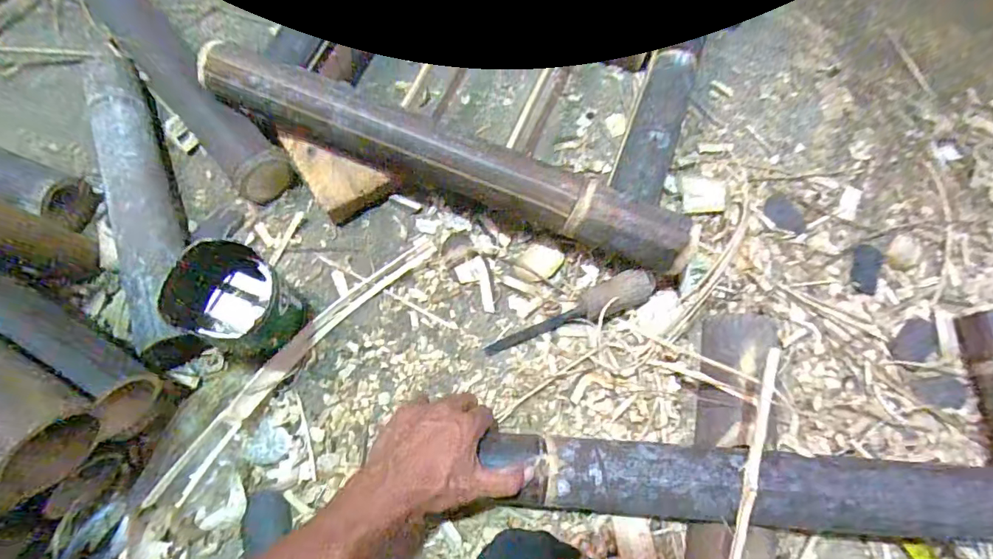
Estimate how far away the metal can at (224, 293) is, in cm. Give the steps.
Edges: (173, 266), (297, 334)
Actual span ~ 14.7 cm
Apparent span = sqrt((297 - 173)**2 + (334 - 266)**2) = 141 px
Focal length ~ 470 px
Distance from the camera = focal length * actual span / apparent span = 470 * 14.7 / 141 = 49.0 cm
